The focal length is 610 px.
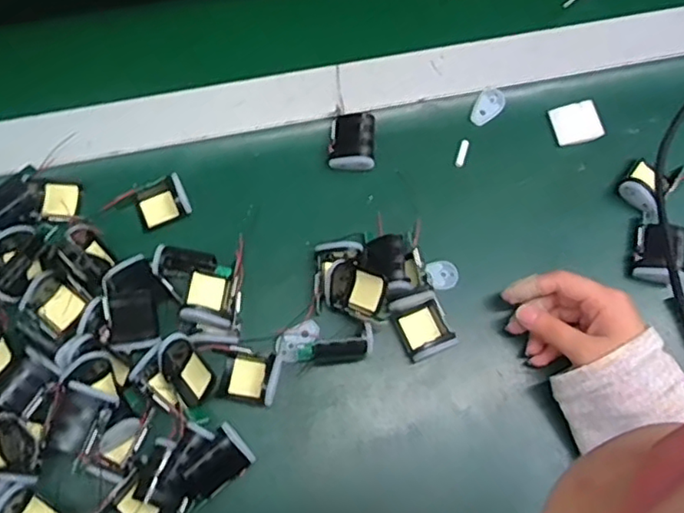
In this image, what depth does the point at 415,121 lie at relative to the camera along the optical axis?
507mm

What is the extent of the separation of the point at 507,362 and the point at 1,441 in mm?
353

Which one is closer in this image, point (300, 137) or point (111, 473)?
point (111, 473)

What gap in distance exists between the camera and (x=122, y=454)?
0.422 metres

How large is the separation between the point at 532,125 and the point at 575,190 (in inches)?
2.56

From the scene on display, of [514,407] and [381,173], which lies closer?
[514,407]

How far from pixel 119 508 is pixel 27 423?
0.284 ft

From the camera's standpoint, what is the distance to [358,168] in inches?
19.13

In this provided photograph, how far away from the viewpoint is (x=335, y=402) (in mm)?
442

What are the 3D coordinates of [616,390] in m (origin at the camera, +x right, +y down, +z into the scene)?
(0.176, 0.086, 0.389)

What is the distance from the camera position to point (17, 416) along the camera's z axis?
0.413 metres

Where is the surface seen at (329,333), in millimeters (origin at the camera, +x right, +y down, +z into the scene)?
(-9, 57, 451)

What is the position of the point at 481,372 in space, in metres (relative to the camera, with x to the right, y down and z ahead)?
(0.102, 0.085, 0.446)

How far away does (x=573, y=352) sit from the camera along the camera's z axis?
1.329 ft

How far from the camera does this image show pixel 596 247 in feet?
1.617

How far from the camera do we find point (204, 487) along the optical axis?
0.402 meters

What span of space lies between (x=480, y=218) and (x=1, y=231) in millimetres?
371

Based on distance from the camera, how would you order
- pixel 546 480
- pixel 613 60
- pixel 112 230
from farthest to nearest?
pixel 613 60, pixel 112 230, pixel 546 480

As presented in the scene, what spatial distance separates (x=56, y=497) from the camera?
0.412m

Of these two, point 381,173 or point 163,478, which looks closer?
point 163,478

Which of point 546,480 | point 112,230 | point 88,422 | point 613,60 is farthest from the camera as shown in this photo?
point 613,60

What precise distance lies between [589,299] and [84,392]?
341 millimetres

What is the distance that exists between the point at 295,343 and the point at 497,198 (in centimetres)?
20.5
